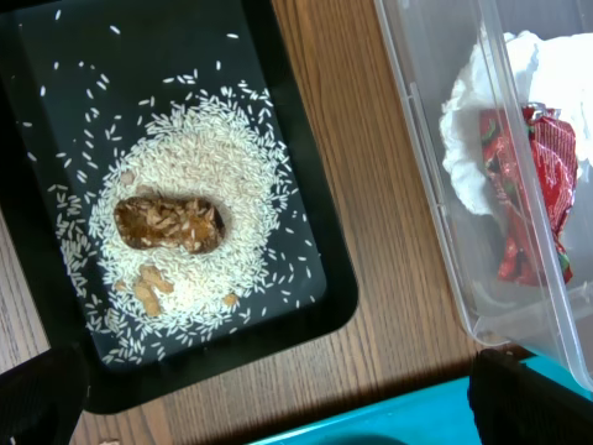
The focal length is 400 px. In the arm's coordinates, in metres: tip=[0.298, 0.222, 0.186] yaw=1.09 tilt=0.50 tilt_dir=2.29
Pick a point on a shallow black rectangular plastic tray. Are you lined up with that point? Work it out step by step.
Shallow black rectangular plastic tray: at (126, 385)
Spot straight below the gripper: (224, 273)
Error right in the image ≈ -0.065 m
Error up in the image ≈ -0.074 m
Image right, in the arm's axes = (cos(yaw), sin(yaw)) = (cos(1.09), sin(1.09)) = (0.462, 0.887)
Image up, in the arm's axes = (-sin(yaw), cos(yaw)) = (-0.887, 0.462)
Move = error right × image right + error up × image up = -0.065 × (0.462, 0.887) + (-0.074) × (-0.887, 0.462) = (0.036, -0.092) m
Target = tip + move = (0.298, 0.222) + (0.036, -0.092) = (0.334, 0.130) m
Length of the move = √(0.036² + (-0.092)²) = 0.099 m
Lined up (within 0.02 m)? 0.099 ≥ 0.02, so no
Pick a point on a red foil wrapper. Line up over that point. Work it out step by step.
Red foil wrapper: at (552, 136)
Spot straight below the gripper: (224, 273)
Error right in the image ≈ 0.207 m
Error up in the image ≈ 0.093 m
Image right, in the arm's axes = (cos(yaw), sin(yaw)) = (cos(1.09), sin(1.09)) = (0.462, 0.887)
Image up, in the arm's axes = (-sin(yaw), cos(yaw)) = (-0.887, 0.462)
Move = error right × image right + error up × image up = 0.207 × (0.462, 0.887) + 0.093 × (-0.887, 0.462) = (0.013, 0.227) m
Target = tip + move = (0.298, 0.222) + (0.013, 0.227) = (0.311, 0.449) m
Length of the move = √(0.013² + 0.227²) = 0.227 m
Lined up before moving (within 0.02 m)? 0.227 ≥ 0.02, so no
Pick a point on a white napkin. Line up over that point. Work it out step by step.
White napkin: at (582, 73)
Spot straight below the gripper: (224, 273)
Error right in the image ≈ 0.259 m
Error up in the image ≈ 0.148 m
Image right, in the arm's axes = (cos(yaw), sin(yaw)) = (cos(1.09), sin(1.09)) = (0.462, 0.887)
Image up, in the arm's axes = (-sin(yaw), cos(yaw)) = (-0.887, 0.462)
Move = error right × image right + error up × image up = 0.259 × (0.462, 0.887) + 0.148 × (-0.887, 0.462) = (-0.012, 0.298) m
Target = tip + move = (0.298, 0.222) + (-0.012, 0.298) = (0.286, 0.520) m
Length of the move = √((-0.012)² + 0.298²) = 0.298 m
Lined up before moving (within 0.02 m)? 0.298 ≥ 0.02, so no
